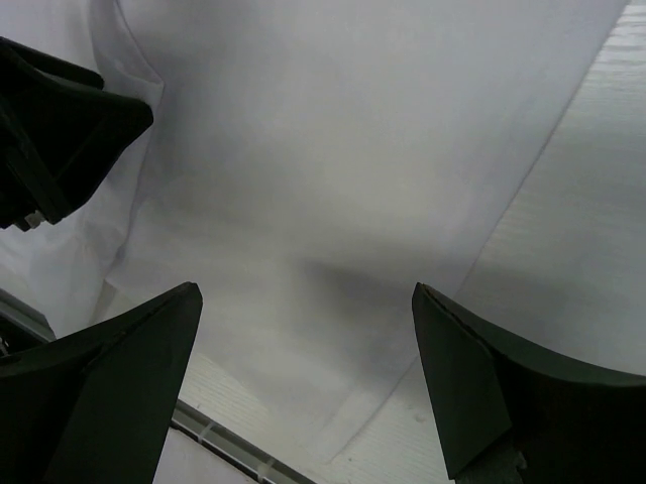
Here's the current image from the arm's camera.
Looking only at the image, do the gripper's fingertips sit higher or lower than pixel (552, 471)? higher
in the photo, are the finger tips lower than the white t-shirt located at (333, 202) yes
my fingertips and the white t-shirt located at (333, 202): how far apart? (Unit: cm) 6.3
